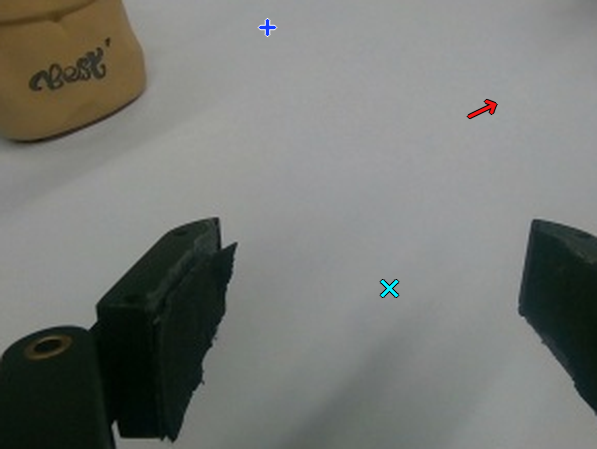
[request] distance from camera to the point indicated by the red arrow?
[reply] 26.0 centimetres
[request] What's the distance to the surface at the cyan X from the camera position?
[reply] 18.5 centimetres
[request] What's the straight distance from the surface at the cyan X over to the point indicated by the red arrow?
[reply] 14.8 centimetres
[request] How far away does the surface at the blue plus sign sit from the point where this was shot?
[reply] 30.0 centimetres
